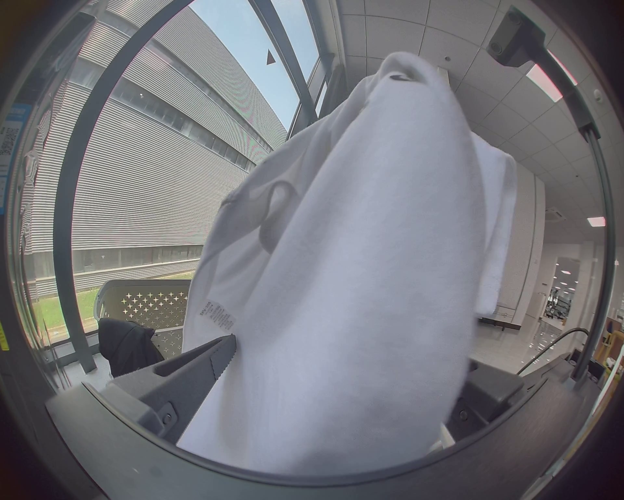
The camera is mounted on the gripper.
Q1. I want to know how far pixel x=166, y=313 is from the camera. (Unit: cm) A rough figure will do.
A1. 48 cm or so.

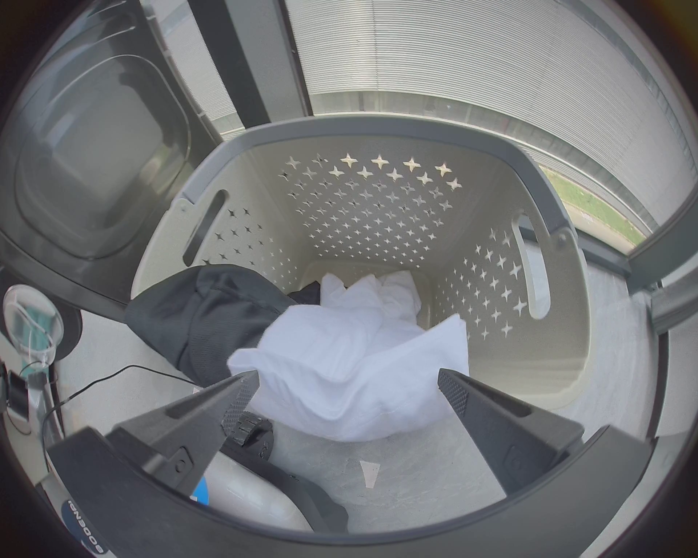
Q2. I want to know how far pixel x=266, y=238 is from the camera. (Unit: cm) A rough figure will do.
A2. 33 cm or so.

